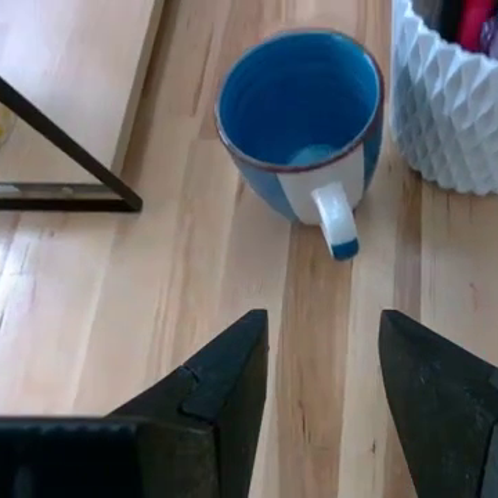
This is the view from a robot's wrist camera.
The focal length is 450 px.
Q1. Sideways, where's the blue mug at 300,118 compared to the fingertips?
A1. Left 0.4 cm

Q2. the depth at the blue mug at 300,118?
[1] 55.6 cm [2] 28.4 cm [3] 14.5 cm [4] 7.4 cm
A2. 2

